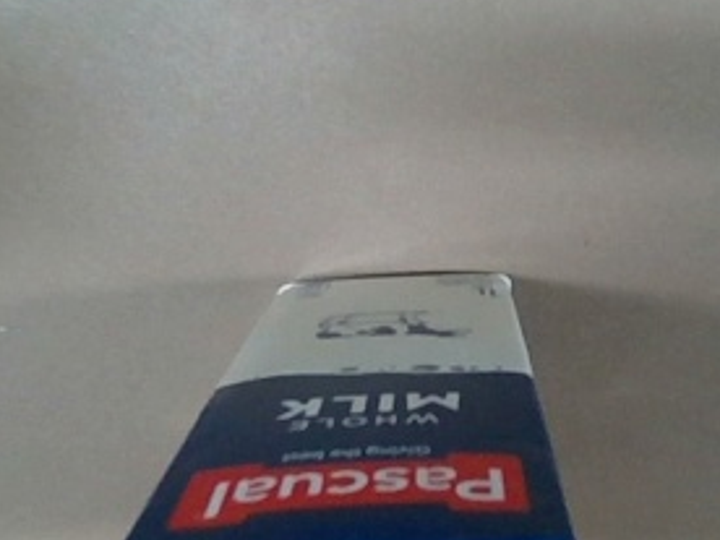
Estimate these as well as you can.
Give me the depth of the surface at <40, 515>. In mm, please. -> Around 355 millimetres
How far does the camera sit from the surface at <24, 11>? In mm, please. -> Around 320 millimetres
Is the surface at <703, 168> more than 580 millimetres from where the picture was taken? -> No
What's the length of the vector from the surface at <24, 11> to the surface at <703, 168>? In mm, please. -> Around 213 millimetres
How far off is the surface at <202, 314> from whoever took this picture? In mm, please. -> Around 336 millimetres
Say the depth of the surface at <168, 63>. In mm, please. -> Around 320 millimetres
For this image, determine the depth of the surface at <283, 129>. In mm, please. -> Around 321 millimetres
